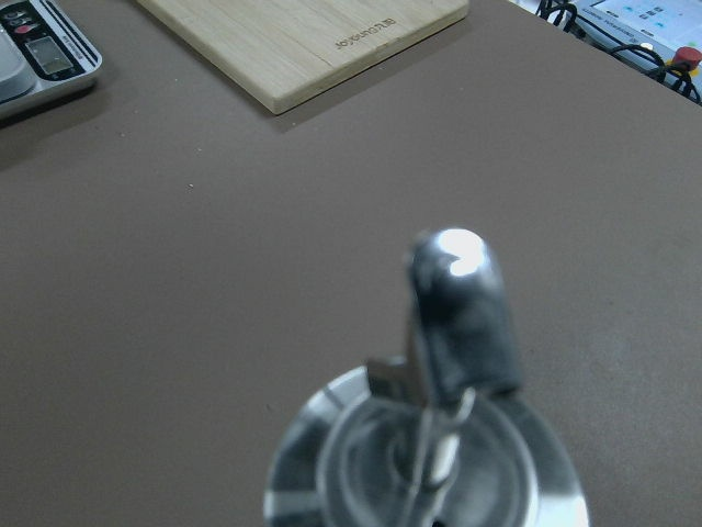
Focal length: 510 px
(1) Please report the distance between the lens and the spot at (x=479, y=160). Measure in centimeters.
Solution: 39.1 cm
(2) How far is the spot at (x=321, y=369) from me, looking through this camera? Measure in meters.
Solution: 0.288 m
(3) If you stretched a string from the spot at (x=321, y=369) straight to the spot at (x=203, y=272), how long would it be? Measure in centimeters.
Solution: 10.2 cm
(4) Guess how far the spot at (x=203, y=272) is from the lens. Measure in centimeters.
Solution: 32.4 cm
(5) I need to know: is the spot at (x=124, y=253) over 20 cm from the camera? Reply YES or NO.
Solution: YES
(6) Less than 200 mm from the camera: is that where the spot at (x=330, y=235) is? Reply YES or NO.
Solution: NO
